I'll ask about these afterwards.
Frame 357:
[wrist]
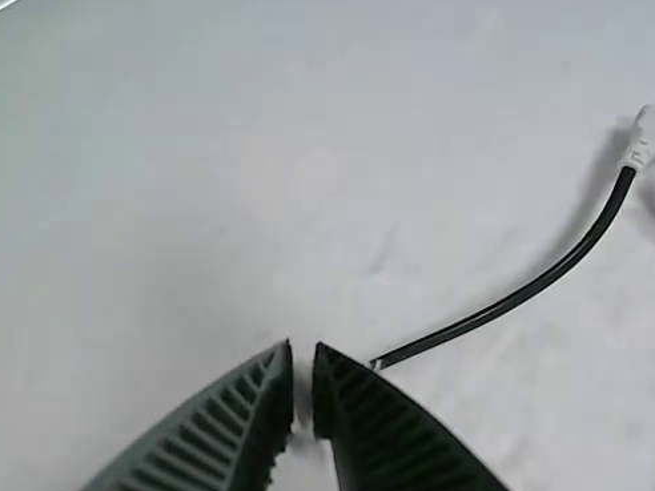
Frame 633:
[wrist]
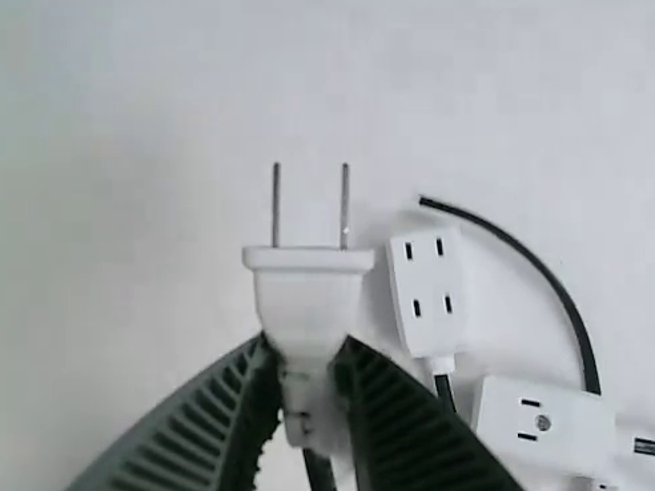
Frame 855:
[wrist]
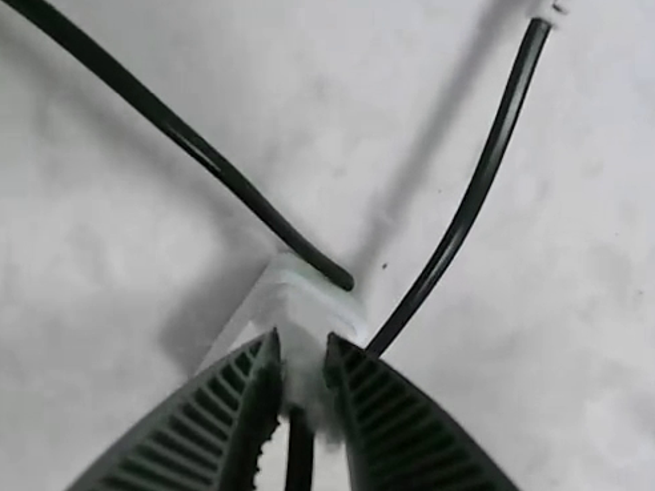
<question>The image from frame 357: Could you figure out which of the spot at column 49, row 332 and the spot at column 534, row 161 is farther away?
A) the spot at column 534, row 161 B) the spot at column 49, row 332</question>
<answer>A</answer>
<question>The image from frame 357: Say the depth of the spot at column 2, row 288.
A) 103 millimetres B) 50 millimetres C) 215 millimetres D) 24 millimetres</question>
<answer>C</answer>
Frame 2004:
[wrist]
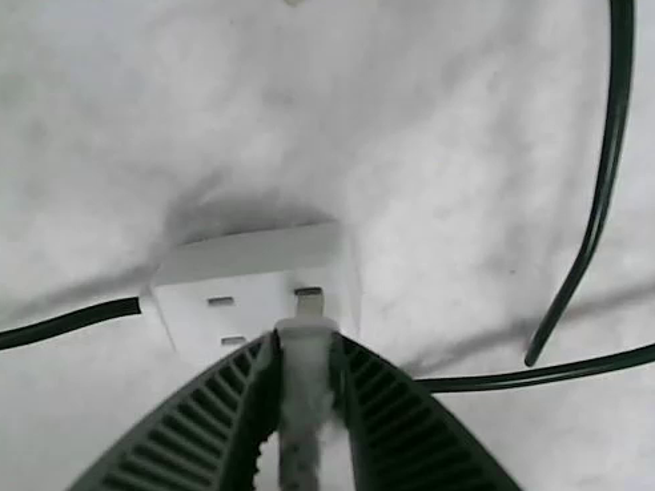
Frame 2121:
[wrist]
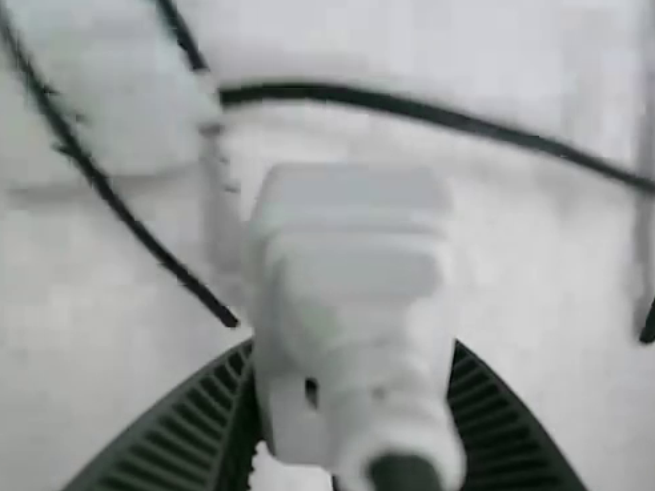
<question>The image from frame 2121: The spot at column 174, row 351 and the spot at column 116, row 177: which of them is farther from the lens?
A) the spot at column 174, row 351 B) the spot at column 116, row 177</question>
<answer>A</answer>
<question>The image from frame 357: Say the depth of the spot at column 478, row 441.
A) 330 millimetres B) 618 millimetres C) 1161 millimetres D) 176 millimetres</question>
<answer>D</answer>
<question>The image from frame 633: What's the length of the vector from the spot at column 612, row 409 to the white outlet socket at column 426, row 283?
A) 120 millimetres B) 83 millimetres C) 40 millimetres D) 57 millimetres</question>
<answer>B</answer>
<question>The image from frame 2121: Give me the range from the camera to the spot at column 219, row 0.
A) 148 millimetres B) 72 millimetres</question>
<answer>A</answer>
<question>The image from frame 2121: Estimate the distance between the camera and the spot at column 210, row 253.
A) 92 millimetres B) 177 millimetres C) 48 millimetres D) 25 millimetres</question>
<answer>B</answer>
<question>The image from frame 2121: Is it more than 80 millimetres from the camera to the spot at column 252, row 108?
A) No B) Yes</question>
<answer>B</answer>
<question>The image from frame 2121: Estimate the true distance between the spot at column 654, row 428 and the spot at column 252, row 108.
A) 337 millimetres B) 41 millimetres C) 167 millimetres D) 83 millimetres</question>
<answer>C</answer>
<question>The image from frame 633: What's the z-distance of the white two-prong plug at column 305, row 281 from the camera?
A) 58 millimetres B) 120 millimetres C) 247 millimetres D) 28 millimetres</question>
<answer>B</answer>
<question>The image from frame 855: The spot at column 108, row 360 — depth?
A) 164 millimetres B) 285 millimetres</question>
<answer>A</answer>
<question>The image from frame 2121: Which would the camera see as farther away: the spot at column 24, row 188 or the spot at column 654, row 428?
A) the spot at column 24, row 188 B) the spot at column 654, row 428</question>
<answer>B</answer>
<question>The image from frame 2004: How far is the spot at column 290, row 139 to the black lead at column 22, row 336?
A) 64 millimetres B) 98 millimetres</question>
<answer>B</answer>
